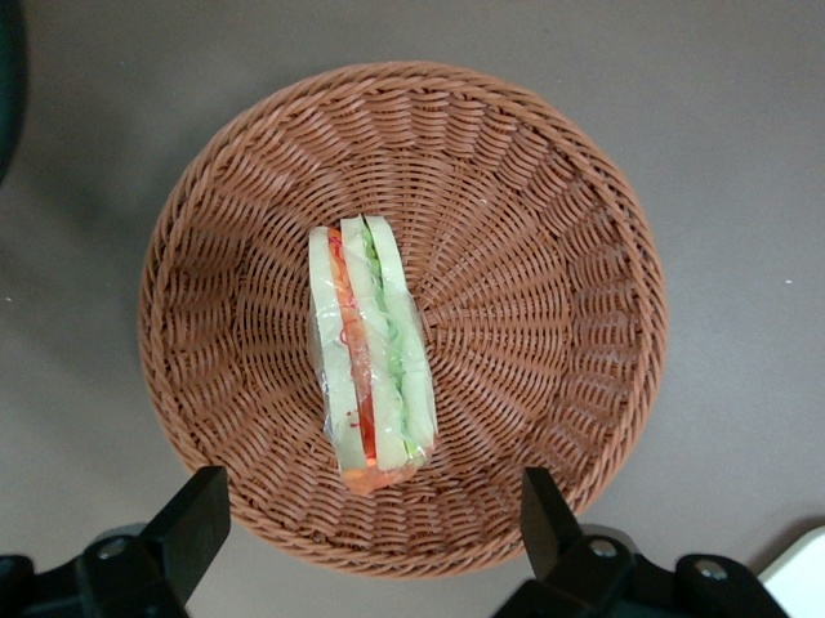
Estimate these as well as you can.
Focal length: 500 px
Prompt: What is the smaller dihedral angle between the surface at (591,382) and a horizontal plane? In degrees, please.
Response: 62 deg

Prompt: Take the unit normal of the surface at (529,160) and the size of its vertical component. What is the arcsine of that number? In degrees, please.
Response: 30 deg

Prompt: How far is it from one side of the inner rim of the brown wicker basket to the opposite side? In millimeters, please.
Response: 272 millimeters

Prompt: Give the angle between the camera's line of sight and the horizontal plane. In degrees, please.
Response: 82 deg

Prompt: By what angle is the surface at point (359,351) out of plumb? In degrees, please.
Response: 46 deg

